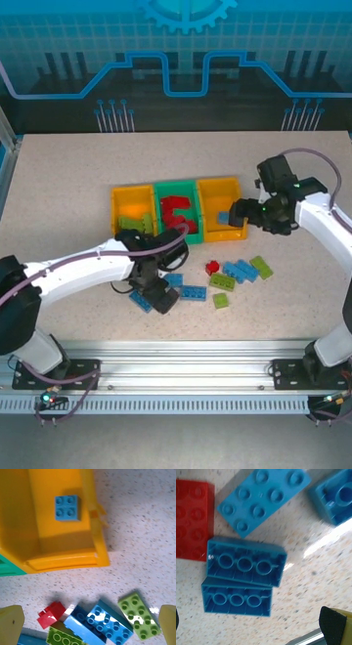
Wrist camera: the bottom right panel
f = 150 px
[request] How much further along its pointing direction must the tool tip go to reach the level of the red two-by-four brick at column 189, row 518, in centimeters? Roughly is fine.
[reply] 5 centimeters
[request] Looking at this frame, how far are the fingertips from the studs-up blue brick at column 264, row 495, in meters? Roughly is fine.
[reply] 0.08 meters
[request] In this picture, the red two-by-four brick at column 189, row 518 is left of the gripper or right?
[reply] Left
